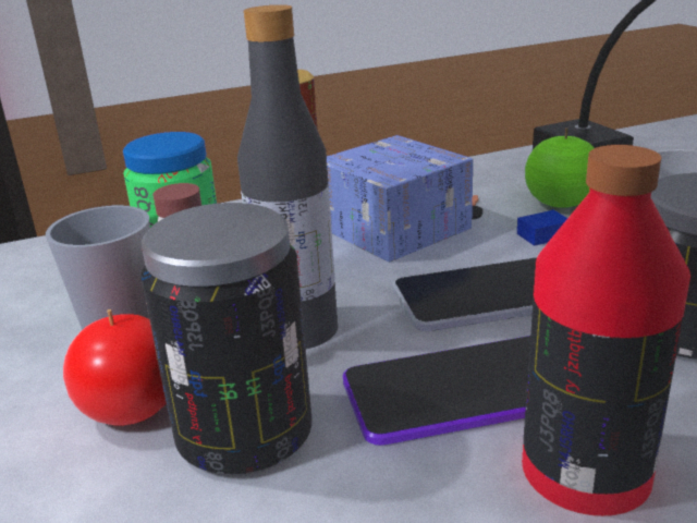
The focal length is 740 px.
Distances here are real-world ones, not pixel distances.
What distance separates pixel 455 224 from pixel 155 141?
0.279m

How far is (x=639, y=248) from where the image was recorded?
1.063ft

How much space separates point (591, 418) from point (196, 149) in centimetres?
34.8

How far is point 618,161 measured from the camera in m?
0.322

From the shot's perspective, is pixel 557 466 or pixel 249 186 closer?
pixel 557 466

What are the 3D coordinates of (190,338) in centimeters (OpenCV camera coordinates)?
(-8.0, 3.9, 37.1)

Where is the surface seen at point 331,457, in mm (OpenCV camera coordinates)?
(-10, 114, 428)

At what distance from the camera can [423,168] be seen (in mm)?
650

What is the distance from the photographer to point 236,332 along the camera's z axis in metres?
0.370

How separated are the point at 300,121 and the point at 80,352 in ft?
0.643

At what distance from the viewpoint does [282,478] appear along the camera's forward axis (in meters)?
0.413

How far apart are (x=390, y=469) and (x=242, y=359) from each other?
4.34 inches

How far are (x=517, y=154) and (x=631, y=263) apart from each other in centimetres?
57.4

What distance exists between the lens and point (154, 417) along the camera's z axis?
467mm

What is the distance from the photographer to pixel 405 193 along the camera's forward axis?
2.059ft

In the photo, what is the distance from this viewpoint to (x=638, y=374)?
34.0 cm

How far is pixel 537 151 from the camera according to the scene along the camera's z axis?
0.711 m

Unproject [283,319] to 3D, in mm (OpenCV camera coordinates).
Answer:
(-34, 31, 385)

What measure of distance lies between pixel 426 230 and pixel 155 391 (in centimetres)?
30.7
